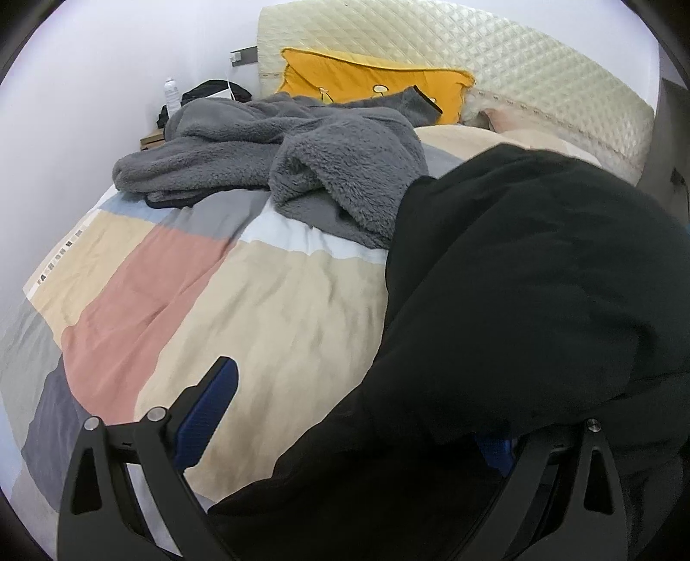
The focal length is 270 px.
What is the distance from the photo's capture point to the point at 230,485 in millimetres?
114

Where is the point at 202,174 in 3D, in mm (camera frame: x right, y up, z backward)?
(-208, 165, -335)

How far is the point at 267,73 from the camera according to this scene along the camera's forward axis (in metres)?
0.760

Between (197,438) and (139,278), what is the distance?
26.1 centimetres

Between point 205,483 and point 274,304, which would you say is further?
point 274,304

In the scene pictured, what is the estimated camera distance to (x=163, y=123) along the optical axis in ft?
2.620

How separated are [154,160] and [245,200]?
0.739 feet

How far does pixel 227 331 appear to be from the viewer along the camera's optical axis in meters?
0.197

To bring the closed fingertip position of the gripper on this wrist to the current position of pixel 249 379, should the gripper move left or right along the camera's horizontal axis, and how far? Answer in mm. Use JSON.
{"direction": "left", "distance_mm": 64}

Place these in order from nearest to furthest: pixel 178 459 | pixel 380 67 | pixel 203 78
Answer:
pixel 178 459 → pixel 380 67 → pixel 203 78

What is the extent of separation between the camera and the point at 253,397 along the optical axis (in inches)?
6.22

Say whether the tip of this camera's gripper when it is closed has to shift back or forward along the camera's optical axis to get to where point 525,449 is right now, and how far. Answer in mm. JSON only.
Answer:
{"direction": "back", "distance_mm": 81}

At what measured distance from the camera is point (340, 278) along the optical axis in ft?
0.781

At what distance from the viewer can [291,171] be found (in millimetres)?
283

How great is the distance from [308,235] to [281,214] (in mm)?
55

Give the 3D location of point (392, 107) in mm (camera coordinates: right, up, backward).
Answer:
(129, 450, -560)

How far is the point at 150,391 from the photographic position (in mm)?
147

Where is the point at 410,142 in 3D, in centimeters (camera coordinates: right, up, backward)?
(9.8, 20.3, -33.1)

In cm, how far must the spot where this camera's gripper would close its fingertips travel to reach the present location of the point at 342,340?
6.5

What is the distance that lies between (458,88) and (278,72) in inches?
25.29

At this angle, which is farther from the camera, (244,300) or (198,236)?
(198,236)

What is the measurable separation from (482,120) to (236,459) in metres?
1.035

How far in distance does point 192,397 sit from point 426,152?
473 mm

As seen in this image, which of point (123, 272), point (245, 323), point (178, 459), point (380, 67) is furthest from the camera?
point (380, 67)

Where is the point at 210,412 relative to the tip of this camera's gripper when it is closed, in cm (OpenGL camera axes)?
(-4.7, -1.1, 5.2)

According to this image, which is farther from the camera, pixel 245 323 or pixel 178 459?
pixel 245 323

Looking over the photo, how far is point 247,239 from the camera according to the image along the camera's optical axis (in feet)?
0.919
